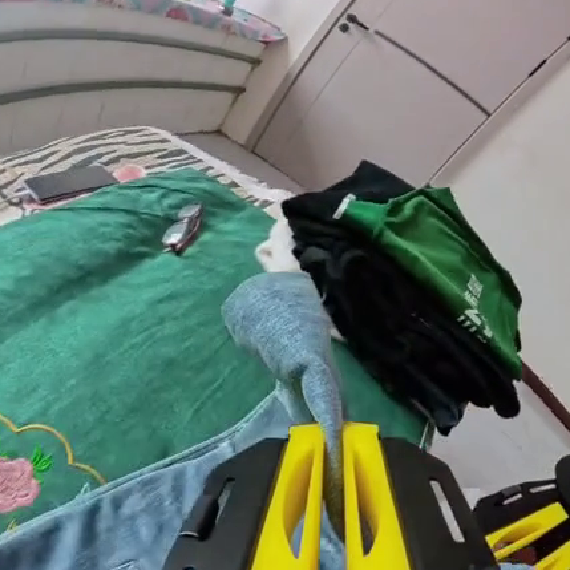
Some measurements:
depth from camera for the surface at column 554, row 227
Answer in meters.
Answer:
1.989 meters or so.
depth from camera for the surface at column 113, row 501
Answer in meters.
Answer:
0.318 meters or so.
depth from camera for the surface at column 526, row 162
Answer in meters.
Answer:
1.998 meters or so.
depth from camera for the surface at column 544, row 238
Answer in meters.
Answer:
2.027 meters or so.
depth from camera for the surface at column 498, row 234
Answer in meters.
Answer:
2.142 meters or so.
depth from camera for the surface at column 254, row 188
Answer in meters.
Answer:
1.032 meters or so.
